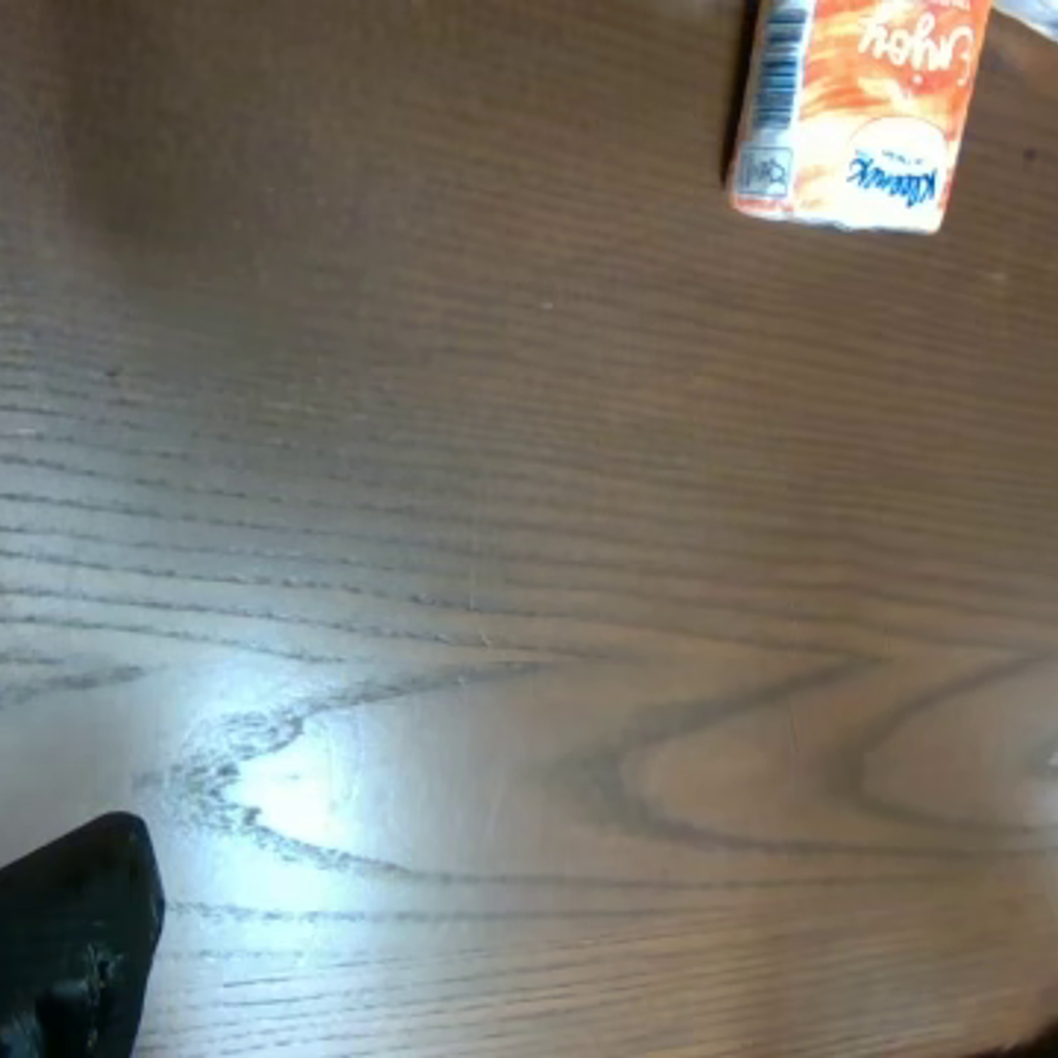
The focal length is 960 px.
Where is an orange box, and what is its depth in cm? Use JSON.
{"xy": [865, 63], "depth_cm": 22.0}
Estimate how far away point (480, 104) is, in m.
0.221
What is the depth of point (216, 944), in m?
0.263
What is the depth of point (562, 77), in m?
0.227
